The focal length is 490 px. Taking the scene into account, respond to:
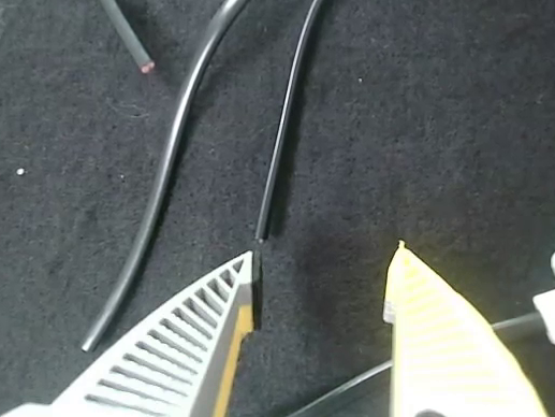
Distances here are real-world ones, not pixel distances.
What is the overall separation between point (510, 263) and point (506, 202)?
0.015 metres

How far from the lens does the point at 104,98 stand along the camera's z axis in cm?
14.7

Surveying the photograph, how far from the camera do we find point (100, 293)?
148 millimetres

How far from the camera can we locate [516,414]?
0.076 m

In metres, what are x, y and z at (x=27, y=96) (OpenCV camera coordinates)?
(-0.078, -0.035, 0.153)

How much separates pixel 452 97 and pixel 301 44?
0.138ft

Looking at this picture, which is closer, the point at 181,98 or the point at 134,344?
the point at 134,344

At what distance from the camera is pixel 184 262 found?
5.60 inches

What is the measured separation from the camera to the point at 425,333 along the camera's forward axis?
3.78 inches

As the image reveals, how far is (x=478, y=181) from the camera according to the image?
0.406 feet

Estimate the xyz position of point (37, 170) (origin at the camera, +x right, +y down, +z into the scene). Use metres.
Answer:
(-0.075, -0.012, 0.152)

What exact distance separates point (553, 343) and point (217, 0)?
126 mm

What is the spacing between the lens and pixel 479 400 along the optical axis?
0.079m

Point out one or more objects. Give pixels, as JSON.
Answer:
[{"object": "thin black cable", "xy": [277, 155]}]

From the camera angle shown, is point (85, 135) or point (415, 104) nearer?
point (415, 104)

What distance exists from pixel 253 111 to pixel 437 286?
67 mm

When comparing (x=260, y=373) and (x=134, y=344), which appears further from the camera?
(x=260, y=373)

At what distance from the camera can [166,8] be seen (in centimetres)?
14.1
